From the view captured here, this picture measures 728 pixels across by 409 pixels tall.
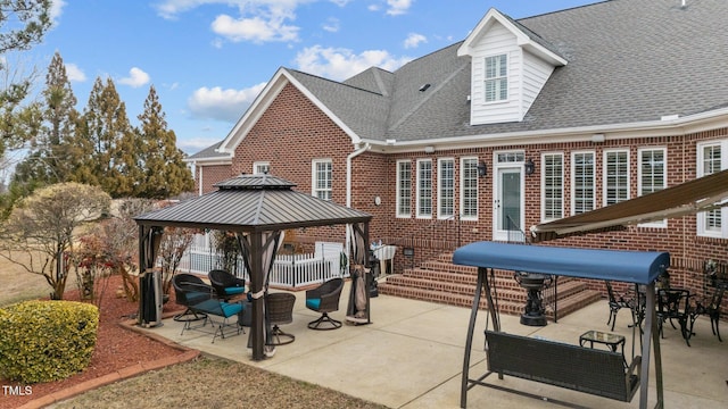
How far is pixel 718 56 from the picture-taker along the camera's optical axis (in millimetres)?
11945

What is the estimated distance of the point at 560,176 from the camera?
12828 mm

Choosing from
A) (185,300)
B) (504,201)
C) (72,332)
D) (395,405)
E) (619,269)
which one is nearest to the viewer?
(619,269)

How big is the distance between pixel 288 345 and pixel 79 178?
26882 millimetres

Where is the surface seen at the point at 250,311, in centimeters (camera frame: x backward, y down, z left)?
(-861, 189, 199)

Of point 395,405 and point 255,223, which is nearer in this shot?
point 395,405

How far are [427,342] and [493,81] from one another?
8604 millimetres

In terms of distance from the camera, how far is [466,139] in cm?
1384

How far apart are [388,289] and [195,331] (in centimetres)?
529

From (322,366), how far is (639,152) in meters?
9.09

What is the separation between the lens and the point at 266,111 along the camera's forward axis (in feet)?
57.7

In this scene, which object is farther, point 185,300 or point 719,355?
point 185,300

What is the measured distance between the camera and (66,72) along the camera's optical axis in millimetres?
33188

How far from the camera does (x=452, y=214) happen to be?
48.9 feet

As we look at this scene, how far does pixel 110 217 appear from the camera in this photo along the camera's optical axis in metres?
13.9

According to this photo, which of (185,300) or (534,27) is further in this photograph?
(534,27)

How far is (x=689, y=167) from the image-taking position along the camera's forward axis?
10.6 metres

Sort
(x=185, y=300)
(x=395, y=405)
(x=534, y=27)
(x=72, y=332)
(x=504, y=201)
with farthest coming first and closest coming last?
(x=534, y=27), (x=504, y=201), (x=185, y=300), (x=72, y=332), (x=395, y=405)

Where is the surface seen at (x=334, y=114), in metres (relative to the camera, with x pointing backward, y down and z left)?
(-15.54, -2.87, 0.92)

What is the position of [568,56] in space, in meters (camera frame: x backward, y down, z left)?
(-15.13, -4.59, -6.32)

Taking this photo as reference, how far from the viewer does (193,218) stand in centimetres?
873

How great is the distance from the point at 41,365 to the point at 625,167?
12.3m

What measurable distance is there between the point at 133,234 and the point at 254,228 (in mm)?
6483
